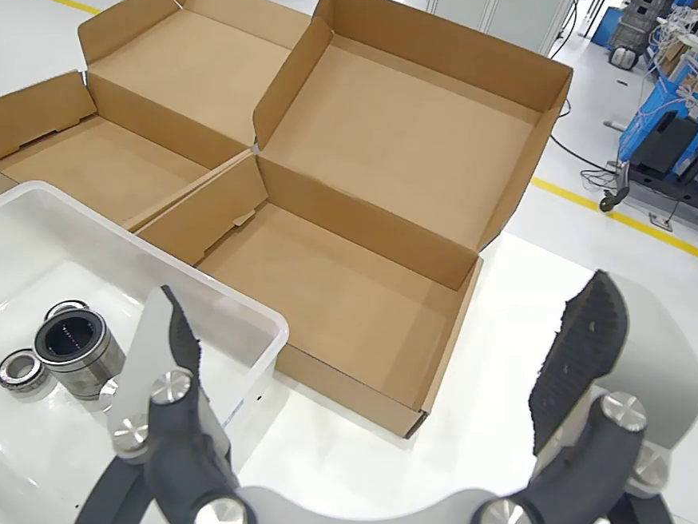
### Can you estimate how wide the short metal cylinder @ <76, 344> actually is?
roughly 6.7 cm

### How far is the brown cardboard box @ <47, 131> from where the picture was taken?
roughly 51.4 cm

